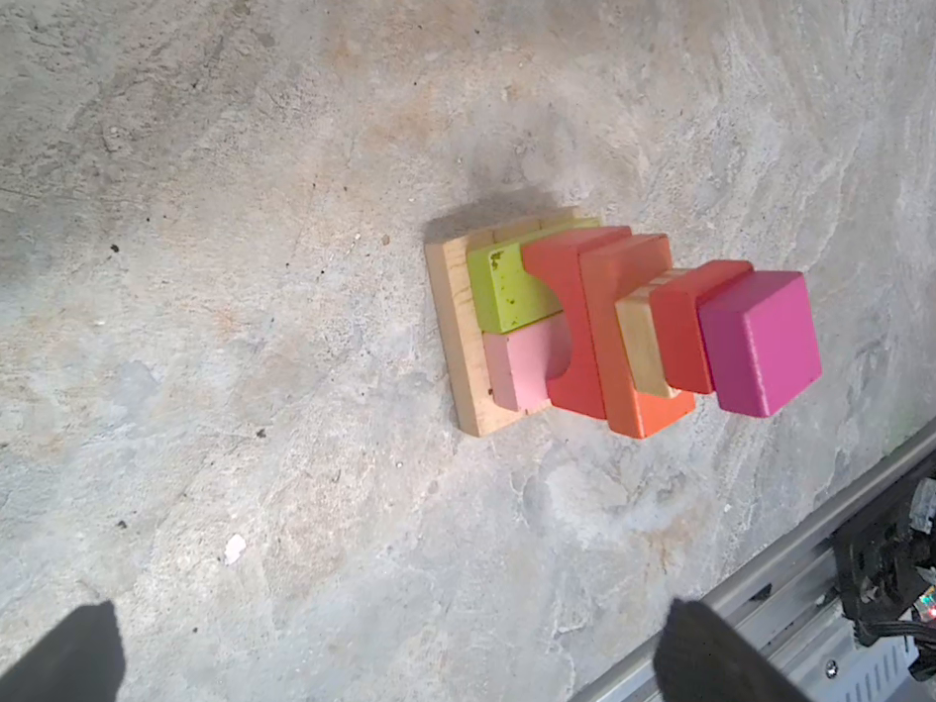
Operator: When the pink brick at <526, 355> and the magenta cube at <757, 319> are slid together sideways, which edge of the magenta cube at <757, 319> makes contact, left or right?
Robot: left
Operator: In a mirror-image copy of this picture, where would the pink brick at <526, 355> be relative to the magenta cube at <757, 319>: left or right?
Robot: right
